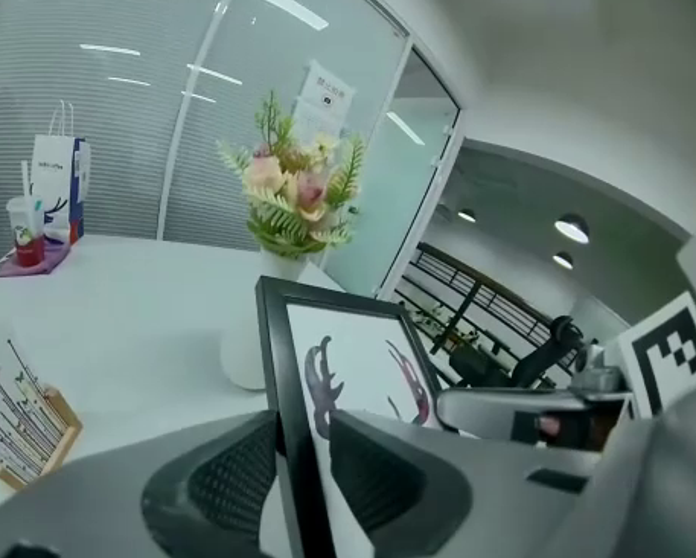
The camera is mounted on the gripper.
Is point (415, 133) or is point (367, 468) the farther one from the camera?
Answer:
point (415, 133)
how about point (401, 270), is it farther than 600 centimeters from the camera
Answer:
No
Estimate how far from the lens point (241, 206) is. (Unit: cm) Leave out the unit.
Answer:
116.9
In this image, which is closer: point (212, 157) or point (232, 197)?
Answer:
point (212, 157)
